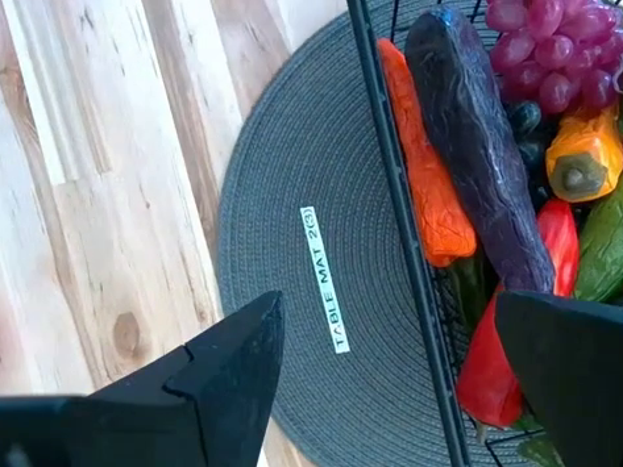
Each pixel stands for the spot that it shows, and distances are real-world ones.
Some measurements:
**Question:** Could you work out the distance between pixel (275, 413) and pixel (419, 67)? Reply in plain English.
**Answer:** roughly 226 millimetres

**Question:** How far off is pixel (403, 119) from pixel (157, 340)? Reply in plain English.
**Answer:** I get 208 millimetres.

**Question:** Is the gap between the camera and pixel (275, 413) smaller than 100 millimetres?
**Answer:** No.

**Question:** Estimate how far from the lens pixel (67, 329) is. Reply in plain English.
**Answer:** I'd say 289 millimetres.

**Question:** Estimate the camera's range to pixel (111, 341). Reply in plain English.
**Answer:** The depth is 287 millimetres.

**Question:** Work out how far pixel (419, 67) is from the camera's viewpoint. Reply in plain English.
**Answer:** About 206 millimetres from the camera.

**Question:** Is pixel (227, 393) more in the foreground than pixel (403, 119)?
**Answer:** Yes.

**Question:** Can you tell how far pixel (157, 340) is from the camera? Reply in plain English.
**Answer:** It's about 286 millimetres away.

